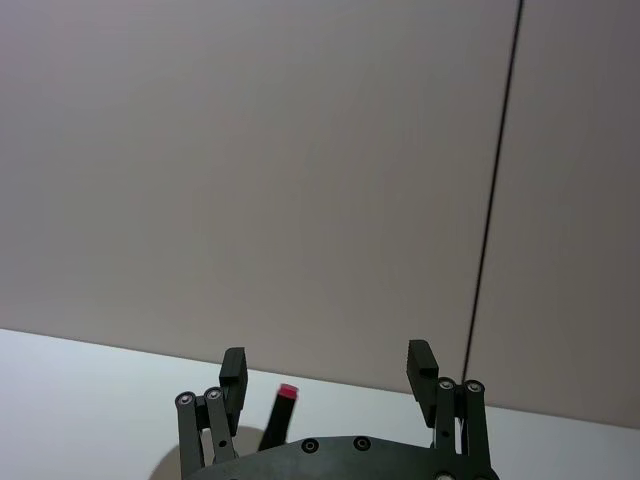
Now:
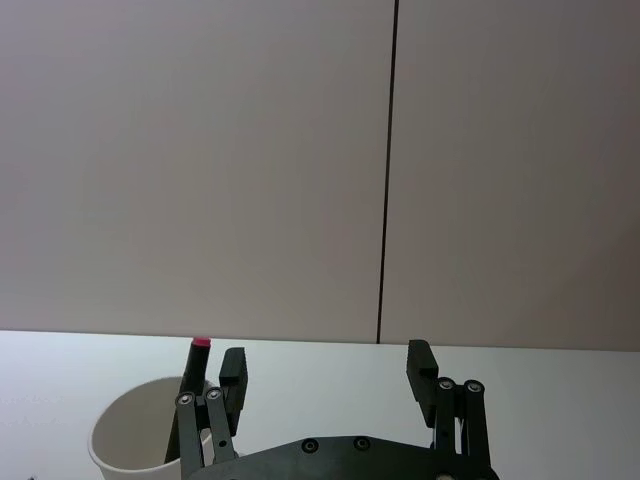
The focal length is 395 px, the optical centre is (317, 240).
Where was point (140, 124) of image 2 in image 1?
[225, 139]
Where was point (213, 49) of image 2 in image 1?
[309, 63]
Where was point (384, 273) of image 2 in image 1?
[479, 321]
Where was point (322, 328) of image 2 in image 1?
[399, 377]
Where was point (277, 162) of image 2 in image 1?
[366, 186]
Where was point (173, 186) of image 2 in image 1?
[252, 206]
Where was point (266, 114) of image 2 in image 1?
[359, 134]
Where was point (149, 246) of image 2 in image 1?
[220, 267]
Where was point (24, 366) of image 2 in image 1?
[84, 380]
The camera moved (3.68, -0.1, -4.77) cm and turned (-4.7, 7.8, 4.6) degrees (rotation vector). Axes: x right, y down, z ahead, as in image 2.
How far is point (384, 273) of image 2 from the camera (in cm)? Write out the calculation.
Match in image 1: (479, 321)
Lens distortion: small
With the camera's turn undone = (479, 321) rotated by (4.7, -7.8, -4.6) degrees = (422, 274)
Disparity in x = 422 - 384 = 38 px
Pixels from centre = 422 - 317 = 105 px
Depth = (focal length * move right - pixels from centre * move ahead) / disparity = (395 * 3.68 - 105 * (-4.77)) / 38 = (1453.6 - (-500.85)) / 38 = 1954.45 / 38 = 51.4 cm
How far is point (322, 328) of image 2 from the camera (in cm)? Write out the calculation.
Match in image 1: (399, 377)
Lens distortion: small
With the camera's turn undone = (399, 377) rotated by (4.7, -7.8, -4.6) degrees = (352, 335)
Disparity in x = 352 - 322 = 30 px
Pixels from centre = 352 - 317 = 35 px
Depth = (focal length * move right - pixels from centre * move ahead) / disparity = (395 * 3.68 - 35 * (-4.77)) / 30 = (1453.6 - (-166.95)) / 30 = 1620.55 / 30 = 54.0 cm
